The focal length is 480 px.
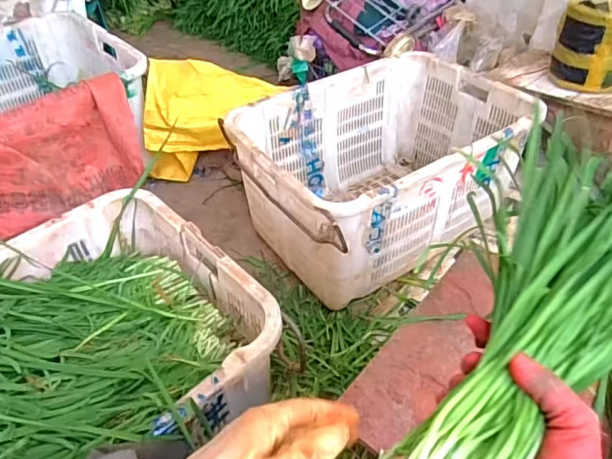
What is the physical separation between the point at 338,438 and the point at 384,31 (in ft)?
5.328

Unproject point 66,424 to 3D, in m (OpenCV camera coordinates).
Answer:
(-0.292, 0.237, 0.591)

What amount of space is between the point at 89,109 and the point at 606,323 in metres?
1.180

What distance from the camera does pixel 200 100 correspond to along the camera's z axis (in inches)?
57.81

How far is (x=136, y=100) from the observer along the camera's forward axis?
1330mm

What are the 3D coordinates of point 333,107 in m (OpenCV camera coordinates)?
(0.078, -0.348, 1.384)

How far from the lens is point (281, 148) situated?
133.8 cm

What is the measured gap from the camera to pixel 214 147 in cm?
147.9

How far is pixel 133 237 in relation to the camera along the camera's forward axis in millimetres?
966

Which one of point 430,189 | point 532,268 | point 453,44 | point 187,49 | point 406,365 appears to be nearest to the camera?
point 532,268

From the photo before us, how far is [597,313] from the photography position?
0.363 metres

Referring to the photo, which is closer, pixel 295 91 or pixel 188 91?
pixel 295 91

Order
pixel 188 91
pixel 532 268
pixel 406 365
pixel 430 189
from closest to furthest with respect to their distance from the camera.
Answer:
1. pixel 532 268
2. pixel 406 365
3. pixel 430 189
4. pixel 188 91

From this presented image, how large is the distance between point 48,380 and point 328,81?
993mm

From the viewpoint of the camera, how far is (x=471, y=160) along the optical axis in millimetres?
1117

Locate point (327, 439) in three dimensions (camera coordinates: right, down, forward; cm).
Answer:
(1.4, 13.9, 32.1)

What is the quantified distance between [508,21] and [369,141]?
0.875 meters

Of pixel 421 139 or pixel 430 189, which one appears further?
pixel 421 139

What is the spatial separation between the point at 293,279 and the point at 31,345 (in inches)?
26.51

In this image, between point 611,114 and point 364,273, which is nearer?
point 364,273

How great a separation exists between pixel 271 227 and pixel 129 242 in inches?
14.01

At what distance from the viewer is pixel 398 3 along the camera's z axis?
5.845 feet

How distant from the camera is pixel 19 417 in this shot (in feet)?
1.913
